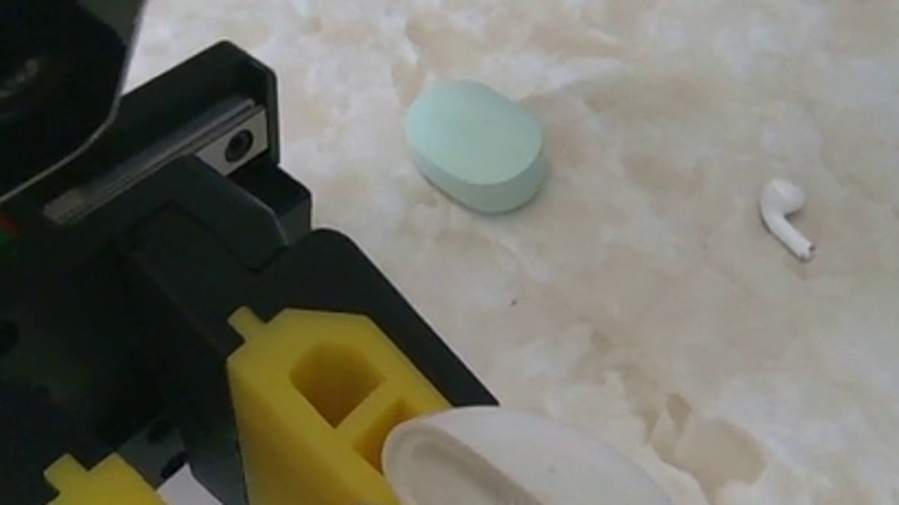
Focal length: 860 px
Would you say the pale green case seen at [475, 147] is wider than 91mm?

no

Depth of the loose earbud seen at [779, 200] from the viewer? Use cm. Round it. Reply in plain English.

From the lens, the loose earbud seen at [779, 200] is about 32cm away.

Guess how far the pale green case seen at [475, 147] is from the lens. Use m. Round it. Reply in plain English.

The depth of the pale green case seen at [475, 147] is 0.33m.

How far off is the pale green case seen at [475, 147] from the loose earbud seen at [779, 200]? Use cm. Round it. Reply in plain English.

The estimated distance from the pale green case seen at [475, 147] to the loose earbud seen at [779, 200] is 12cm.

